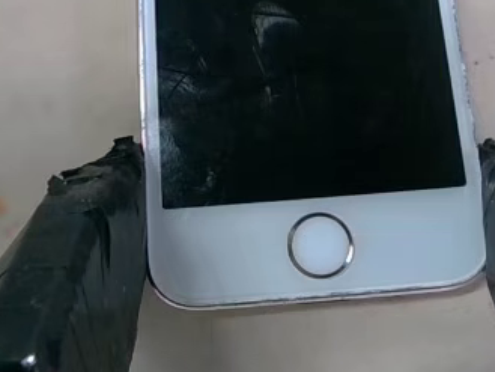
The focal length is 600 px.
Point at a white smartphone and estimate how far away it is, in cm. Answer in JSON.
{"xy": [313, 167], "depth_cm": 9.8}
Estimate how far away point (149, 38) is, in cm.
10.2
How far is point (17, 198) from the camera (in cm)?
10.5
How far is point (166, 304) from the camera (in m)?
0.095
